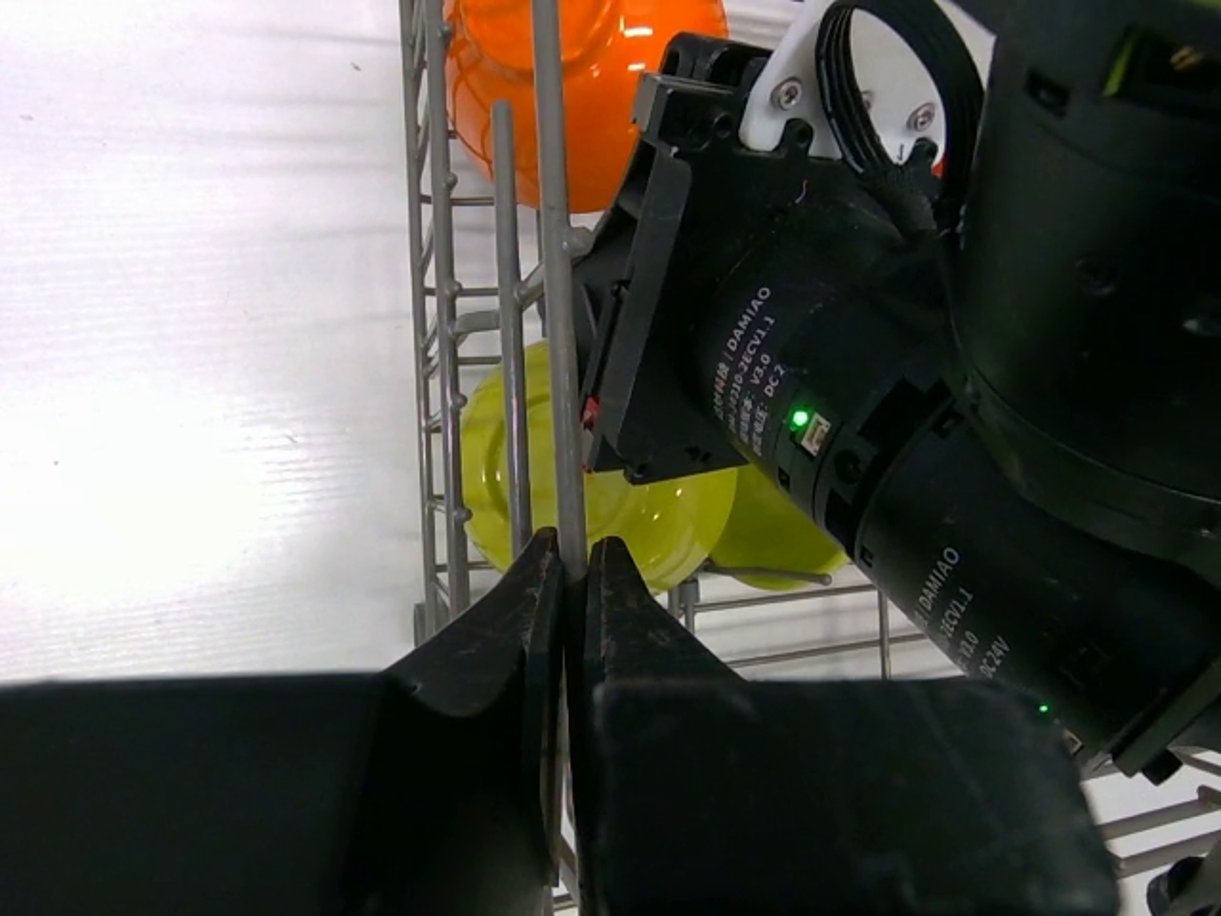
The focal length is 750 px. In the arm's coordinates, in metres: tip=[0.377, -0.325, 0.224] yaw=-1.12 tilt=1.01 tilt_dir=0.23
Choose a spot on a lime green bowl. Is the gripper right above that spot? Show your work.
Lime green bowl: at (672, 523)
Spot straight below the gripper: (488, 544)
Error right in the image ≈ 0.059 m
Error up in the image ≈ 0.006 m
Image right, in the arm's axes = (cos(yaw), sin(yaw)) = (cos(-1.12), sin(-1.12)) = (0.436, -0.900)
Image up, in the arm's axes = (-sin(yaw), cos(yaw)) = (0.900, 0.436)
Move = error right × image right + error up × image up = 0.059 × (0.436, -0.900) + 0.006 × (0.900, 0.436) = (0.031, -0.050) m
New position = tip + move = (0.377, -0.325) + (0.031, -0.050) = (0.408, -0.375) m
Distance to move = √(0.031² + (-0.050)²) = 0.059 m
Lined up (within 0.02 m)? 0.059 ≥ 0.02, so no
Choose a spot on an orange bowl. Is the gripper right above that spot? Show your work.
Orange bowl: at (613, 39)
Spot straight below the gripper: (488, 544)
Error right in the image ≈ 0.034 m
Error up in the image ≈ 0.167 m
Image right, in the arm's axes = (cos(yaw), sin(yaw)) = (cos(-1.12), sin(-1.12)) = (0.436, -0.900)
Image up, in the arm's axes = (-sin(yaw), cos(yaw)) = (0.900, 0.436)
Move = error right × image right + error up × image up = 0.034 × (0.436, -0.900) + 0.167 × (0.900, 0.436) = (0.165, 0.042) m
New position = tip + move = (0.377, -0.325) + (0.165, 0.042) = (0.542, -0.283) m
Distance to move = √(0.165² + 0.042²) = 0.170 m
Lined up (within 0.02 m)? 0.170 ≥ 0.02, so no
